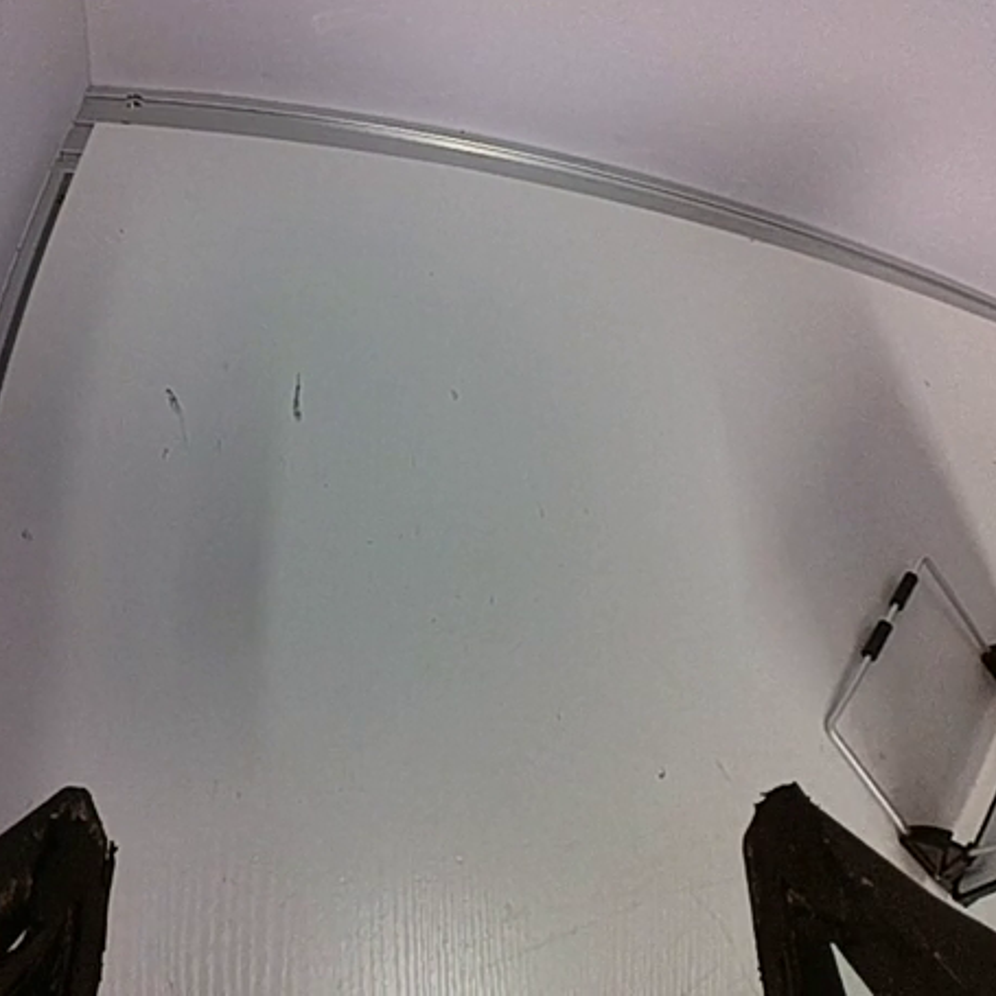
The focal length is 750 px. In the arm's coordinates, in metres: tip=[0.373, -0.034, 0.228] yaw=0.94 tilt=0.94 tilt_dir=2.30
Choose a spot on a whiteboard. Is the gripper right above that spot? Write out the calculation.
Whiteboard: at (445, 524)
Where the gripper would land: (292, 810)
Gap right in the picture: about 0.067 m
Gap up in the picture: about 0.138 m
Picture right, in the arm's axes = (cos(yaw), sin(yaw)) = (cos(0.94), sin(0.94)) = (0.590, 0.808)
Picture up, in the arm's axes = (-sin(yaw), cos(yaw)) = (-0.808, 0.590)
Move = gap right * picture right + gap up * picture up = 0.067 * (0.590, 0.808) + 0.138 * (-0.808, 0.590) = (-0.072, 0.136) m
Goal = tip + move = (0.373, -0.034) + (-0.072, 0.136) = (0.301, 0.102) m
Distance to move = sqrt((-0.072)^2 + 0.136^2) = 0.154 m
Lined up (within 0.02 m)? 0.154 >= 0.02, so no
